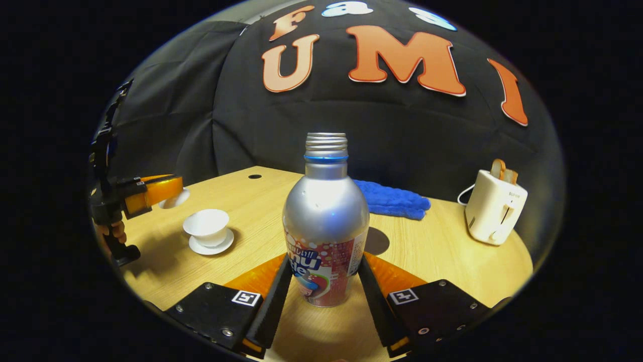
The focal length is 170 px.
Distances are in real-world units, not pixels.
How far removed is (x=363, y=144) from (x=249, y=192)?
0.412 meters

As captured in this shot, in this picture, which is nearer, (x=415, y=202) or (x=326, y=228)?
(x=326, y=228)

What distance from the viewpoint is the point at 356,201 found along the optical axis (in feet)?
0.311

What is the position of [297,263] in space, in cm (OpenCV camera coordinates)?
(-1.9, 6.4, 10.3)

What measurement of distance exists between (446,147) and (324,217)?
0.532 m

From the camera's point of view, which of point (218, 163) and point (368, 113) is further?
point (218, 163)

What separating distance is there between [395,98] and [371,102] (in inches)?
3.09

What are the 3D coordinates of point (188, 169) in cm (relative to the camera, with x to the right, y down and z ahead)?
(-75.2, -10.3, 66.8)

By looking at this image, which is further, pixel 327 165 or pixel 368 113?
pixel 368 113

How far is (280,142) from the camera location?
0.650 m

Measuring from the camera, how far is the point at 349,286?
0.401 feet

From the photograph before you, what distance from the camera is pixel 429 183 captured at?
1.567 feet

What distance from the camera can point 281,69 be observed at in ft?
1.571

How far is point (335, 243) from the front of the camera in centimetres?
8.9

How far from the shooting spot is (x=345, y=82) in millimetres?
425

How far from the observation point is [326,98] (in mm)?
478

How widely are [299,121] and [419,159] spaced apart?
0.458 m

